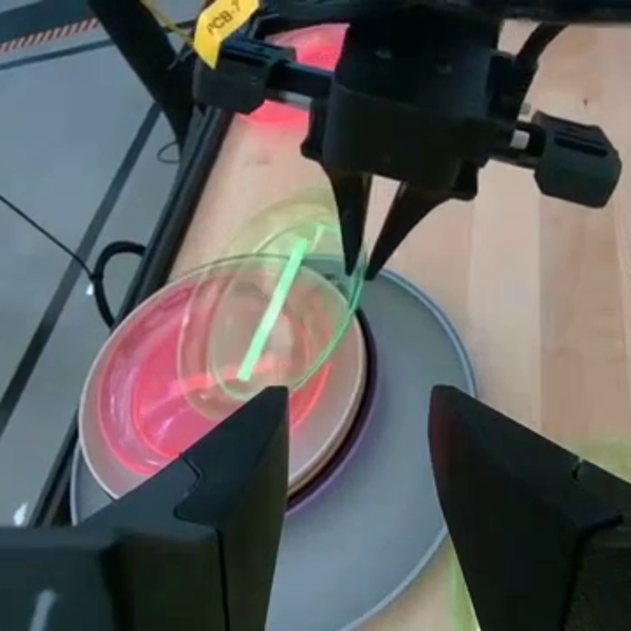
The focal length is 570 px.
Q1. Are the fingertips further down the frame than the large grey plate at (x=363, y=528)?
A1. No.

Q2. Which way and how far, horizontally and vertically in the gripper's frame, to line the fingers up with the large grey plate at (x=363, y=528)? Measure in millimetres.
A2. Right by 18 mm, then down by 159 mm.

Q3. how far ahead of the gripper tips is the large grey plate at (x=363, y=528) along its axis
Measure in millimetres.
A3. About 159 mm.

